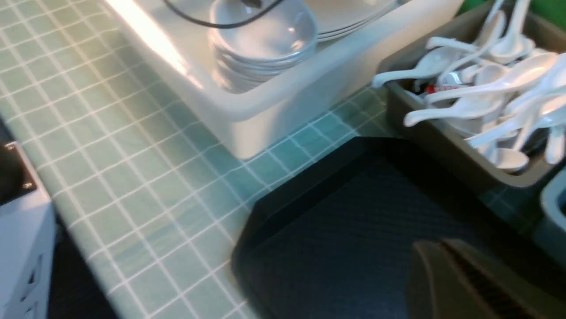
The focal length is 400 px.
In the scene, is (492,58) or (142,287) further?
(492,58)

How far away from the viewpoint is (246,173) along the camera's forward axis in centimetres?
52.6

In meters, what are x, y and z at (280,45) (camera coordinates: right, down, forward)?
(-0.014, -0.155, 0.515)

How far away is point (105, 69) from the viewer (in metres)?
0.61

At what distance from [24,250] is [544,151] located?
2.003 ft

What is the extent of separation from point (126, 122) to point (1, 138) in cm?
16.6

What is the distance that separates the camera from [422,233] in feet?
1.60

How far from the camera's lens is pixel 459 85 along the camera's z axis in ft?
1.77

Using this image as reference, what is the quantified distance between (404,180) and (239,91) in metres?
0.25

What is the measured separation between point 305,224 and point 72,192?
287mm

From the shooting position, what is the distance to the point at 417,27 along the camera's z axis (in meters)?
0.55

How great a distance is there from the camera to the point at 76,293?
1.19 metres

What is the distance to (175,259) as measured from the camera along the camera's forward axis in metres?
0.46

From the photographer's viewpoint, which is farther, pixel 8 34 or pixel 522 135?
pixel 8 34

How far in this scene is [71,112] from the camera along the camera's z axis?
0.56 metres

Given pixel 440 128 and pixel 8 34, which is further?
pixel 8 34

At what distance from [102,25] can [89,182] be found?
31.1 cm

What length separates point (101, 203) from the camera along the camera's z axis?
19.17 inches

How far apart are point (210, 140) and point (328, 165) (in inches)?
6.59

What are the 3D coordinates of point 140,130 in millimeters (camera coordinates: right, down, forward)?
(-208, -51, 554)

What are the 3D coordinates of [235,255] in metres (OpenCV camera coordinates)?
(-0.062, 0.099, 0.447)
